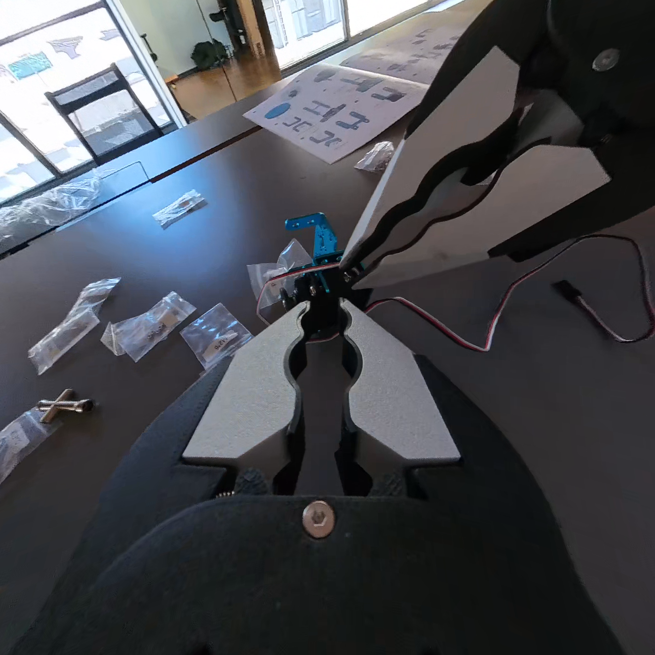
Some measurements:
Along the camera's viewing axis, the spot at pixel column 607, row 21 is 8 cm out.
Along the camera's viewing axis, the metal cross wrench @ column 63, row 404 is 20 cm out.
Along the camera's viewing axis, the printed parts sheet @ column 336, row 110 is 40 cm out.
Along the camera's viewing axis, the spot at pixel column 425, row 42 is 49 cm out.
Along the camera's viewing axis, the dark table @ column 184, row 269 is 28 cm out.
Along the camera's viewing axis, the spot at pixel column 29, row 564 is 15 cm out.
